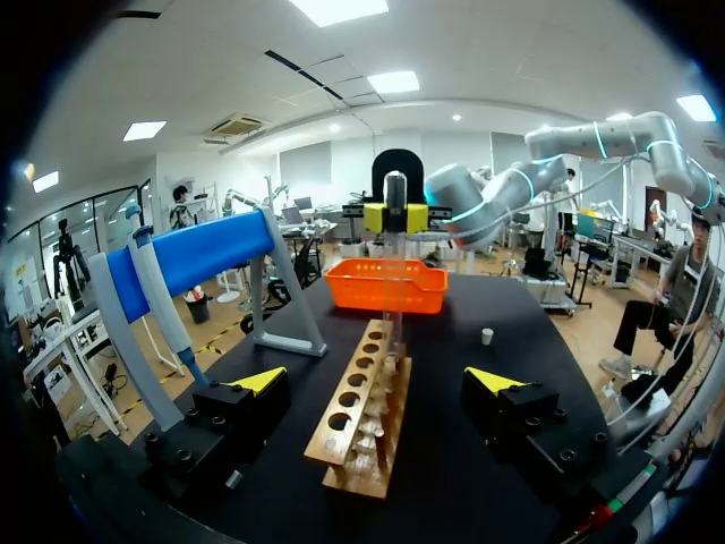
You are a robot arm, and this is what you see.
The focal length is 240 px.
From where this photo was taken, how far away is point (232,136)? About 3.32 m.
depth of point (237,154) About 4.37 m.
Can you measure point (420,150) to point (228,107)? About 3.87 m.
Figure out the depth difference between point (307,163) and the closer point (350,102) About 2.40 m.
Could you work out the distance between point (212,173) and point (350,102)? About 3.22 m.
